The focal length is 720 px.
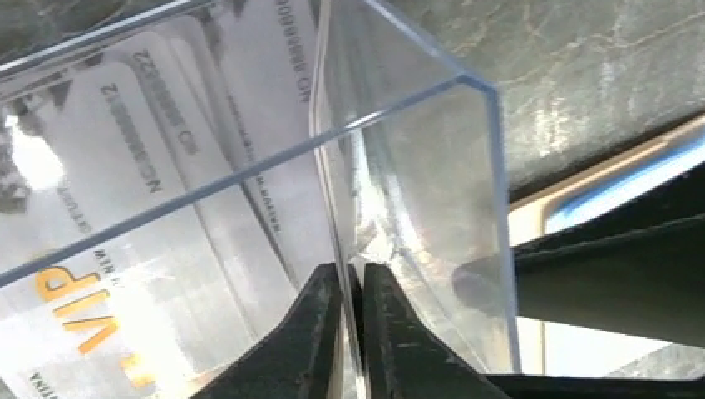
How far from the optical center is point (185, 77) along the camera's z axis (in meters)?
0.147

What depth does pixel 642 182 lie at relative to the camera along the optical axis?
8.33 inches

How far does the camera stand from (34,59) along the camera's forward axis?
0.136 meters

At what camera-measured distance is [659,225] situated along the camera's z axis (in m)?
0.119

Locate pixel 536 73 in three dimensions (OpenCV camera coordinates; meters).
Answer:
(0.048, -0.033, 0.186)

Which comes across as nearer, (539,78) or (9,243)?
(9,243)

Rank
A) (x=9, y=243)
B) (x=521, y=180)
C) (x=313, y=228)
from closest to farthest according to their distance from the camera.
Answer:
(x=9, y=243) < (x=313, y=228) < (x=521, y=180)

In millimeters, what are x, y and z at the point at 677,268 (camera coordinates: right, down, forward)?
(56, 12, 123)

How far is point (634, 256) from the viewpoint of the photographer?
12.5 centimetres

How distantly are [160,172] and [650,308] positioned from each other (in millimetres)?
103

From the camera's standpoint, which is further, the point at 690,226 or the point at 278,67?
the point at 278,67

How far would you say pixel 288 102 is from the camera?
158 millimetres

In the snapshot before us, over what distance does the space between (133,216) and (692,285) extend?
4.40 inches

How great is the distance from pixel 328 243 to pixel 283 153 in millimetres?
31

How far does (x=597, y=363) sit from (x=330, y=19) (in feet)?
0.580

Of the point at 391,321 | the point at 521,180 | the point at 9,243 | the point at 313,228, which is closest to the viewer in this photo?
the point at 391,321

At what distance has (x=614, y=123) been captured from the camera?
0.682 ft

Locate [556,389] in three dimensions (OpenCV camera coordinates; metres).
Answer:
(0.026, 0.024, 0.092)

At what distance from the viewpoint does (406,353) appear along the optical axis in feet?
0.315

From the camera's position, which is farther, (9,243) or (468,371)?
(9,243)

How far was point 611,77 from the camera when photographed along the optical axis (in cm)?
19.7

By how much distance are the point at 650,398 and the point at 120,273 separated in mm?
117

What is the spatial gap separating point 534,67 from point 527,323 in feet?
0.310
